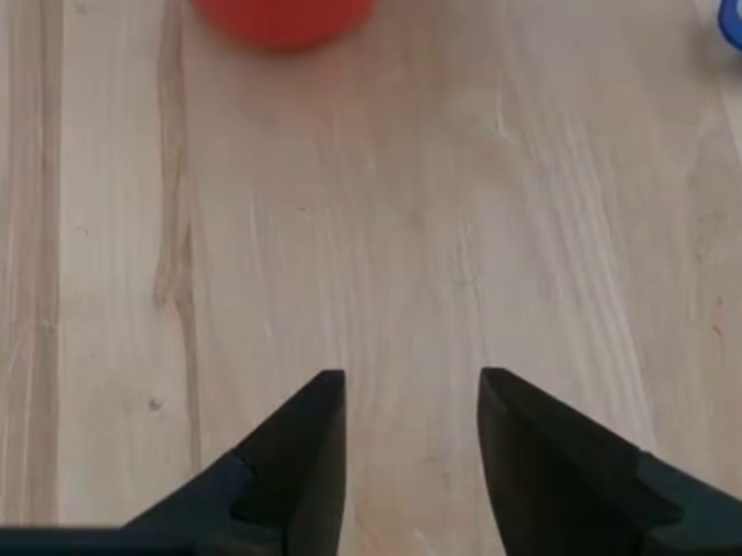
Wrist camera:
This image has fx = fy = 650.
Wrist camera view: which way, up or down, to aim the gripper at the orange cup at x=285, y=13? up
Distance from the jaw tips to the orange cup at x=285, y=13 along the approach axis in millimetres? 137
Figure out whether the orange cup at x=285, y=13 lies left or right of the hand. left
